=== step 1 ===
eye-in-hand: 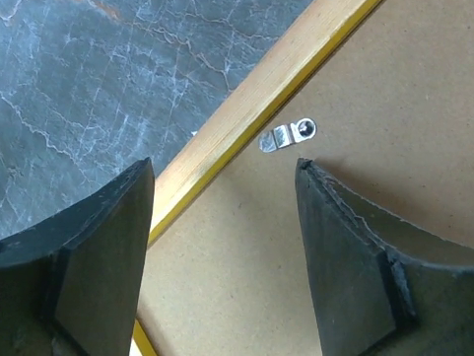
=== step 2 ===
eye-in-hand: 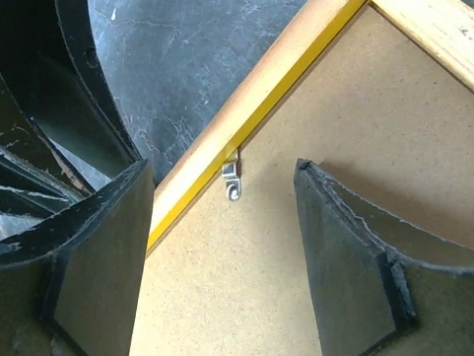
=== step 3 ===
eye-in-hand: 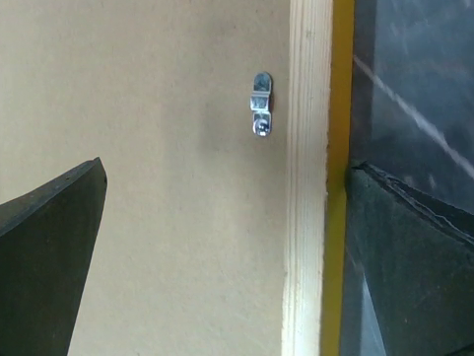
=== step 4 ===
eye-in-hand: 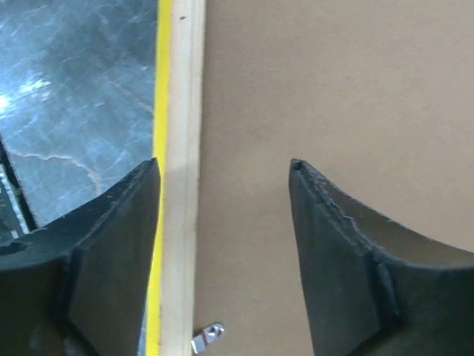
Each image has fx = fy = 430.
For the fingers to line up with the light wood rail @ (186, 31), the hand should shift 16 millimetres left.
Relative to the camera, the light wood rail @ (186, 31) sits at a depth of 177 millimetres.
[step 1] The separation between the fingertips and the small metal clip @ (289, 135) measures 28 millimetres.
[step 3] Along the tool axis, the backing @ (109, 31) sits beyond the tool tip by 88 millimetres.
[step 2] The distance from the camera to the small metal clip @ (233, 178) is 179 millimetres.
